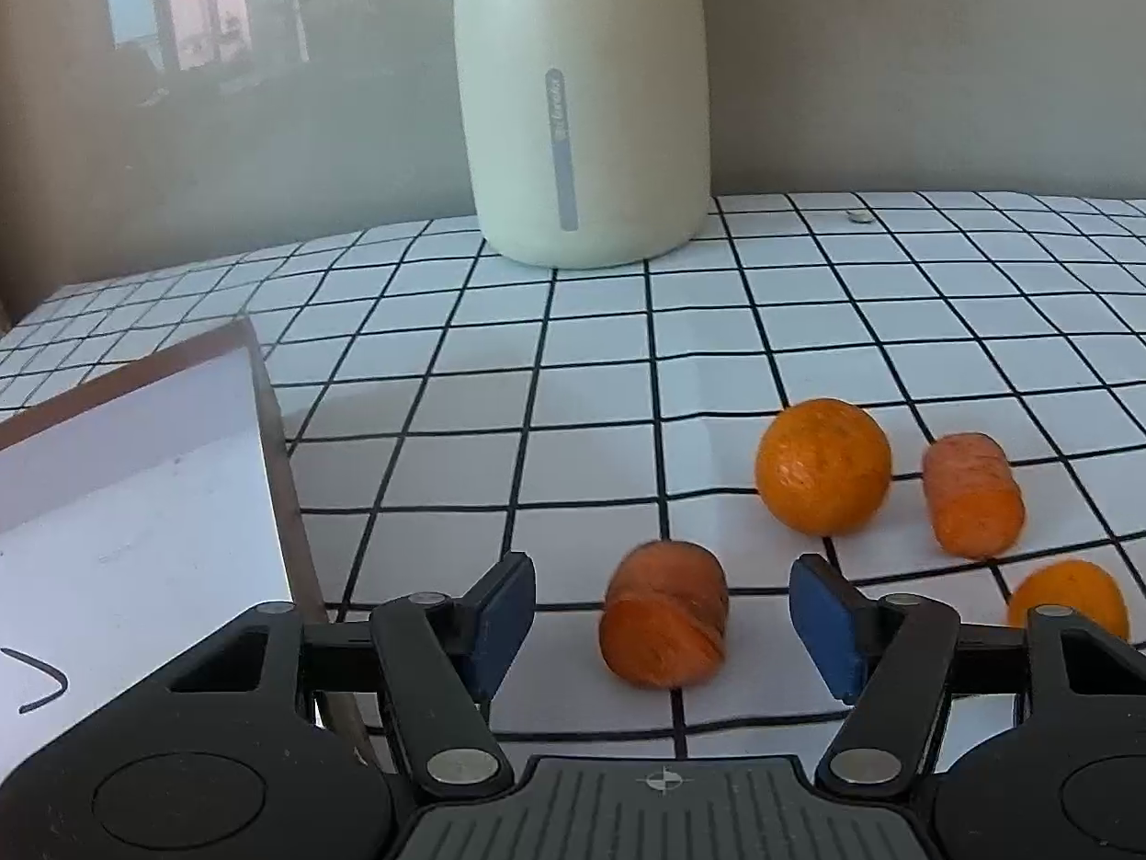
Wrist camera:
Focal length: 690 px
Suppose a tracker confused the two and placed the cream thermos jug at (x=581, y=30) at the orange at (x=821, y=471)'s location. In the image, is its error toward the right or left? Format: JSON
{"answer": "right"}
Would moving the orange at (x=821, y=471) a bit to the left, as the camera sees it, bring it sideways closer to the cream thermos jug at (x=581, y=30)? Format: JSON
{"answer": "yes"}
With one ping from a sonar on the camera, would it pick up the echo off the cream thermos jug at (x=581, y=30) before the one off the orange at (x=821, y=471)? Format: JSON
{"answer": "no"}
